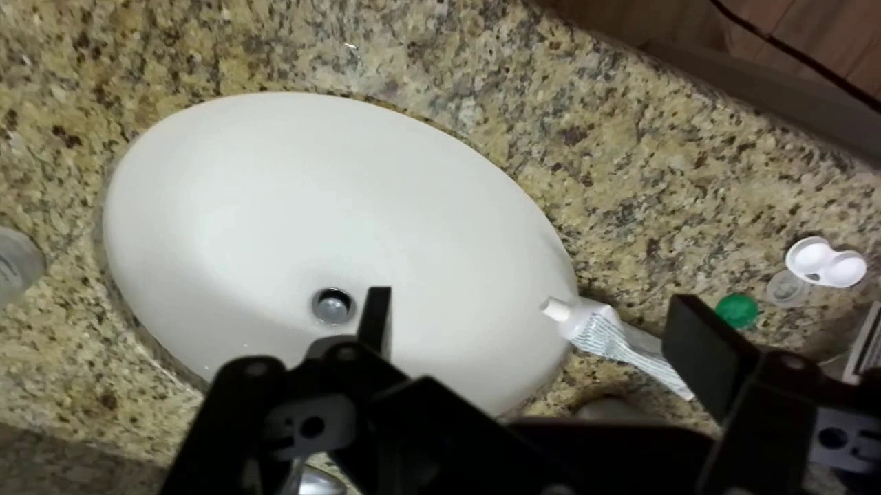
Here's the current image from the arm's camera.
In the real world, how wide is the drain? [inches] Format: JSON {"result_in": 1.5}
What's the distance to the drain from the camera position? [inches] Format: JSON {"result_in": 17.8}
